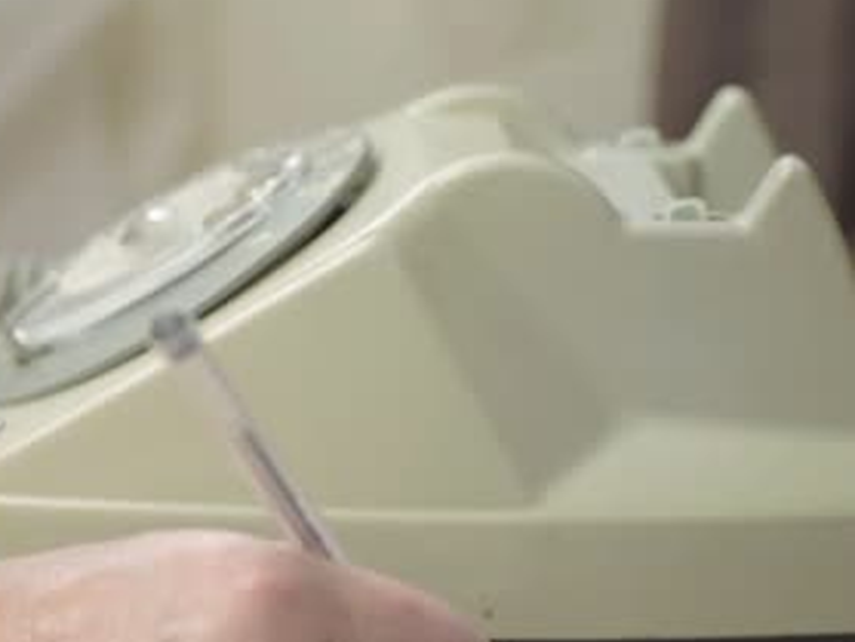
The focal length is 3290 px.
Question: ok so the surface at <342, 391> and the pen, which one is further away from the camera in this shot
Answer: My answer is the surface at <342, 391>.

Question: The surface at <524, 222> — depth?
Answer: I'd estimate 41.5 in.

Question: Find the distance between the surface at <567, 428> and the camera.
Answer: 41.5 in, roughly.

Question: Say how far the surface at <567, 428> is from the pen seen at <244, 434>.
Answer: Best guess: 9.9 in.

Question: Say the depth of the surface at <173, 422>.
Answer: Roughly 42.1 in.

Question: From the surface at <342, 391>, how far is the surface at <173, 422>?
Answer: Around 2.3 in, point to point.

